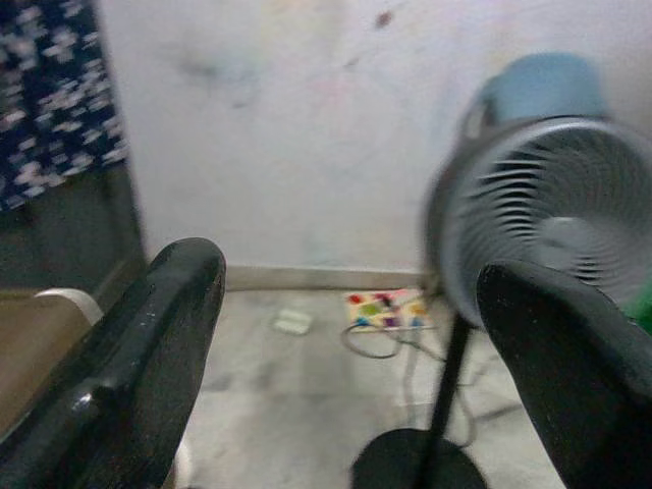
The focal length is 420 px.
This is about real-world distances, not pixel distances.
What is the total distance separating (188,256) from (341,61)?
3.751 feet

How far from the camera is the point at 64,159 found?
869 mm

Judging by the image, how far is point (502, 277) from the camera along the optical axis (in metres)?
0.09

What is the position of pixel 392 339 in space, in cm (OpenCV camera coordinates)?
(18.8, 28.5, 123.6)

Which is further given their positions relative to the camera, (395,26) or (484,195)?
(395,26)

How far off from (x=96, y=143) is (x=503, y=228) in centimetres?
87.4

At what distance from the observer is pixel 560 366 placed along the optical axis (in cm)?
7.3

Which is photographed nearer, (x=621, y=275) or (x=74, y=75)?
(x=621, y=275)

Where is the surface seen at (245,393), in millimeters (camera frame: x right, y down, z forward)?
(-210, 374, 1035)

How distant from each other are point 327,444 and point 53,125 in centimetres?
88.8

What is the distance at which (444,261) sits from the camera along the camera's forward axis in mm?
464

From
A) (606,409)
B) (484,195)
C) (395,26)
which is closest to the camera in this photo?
(606,409)

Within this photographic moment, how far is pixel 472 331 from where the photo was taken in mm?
642

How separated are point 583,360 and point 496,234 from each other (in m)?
0.43

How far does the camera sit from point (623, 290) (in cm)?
48.0

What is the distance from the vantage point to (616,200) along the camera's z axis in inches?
18.06

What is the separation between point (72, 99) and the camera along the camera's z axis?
2.828ft

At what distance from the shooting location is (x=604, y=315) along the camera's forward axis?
6.9cm

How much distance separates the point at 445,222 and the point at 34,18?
840mm

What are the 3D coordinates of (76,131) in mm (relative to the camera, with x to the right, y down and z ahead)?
(-538, -238, 883)

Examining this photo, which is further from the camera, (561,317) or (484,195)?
(484,195)

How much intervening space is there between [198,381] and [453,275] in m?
0.42

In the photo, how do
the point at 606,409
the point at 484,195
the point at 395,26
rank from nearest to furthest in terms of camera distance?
the point at 606,409, the point at 484,195, the point at 395,26
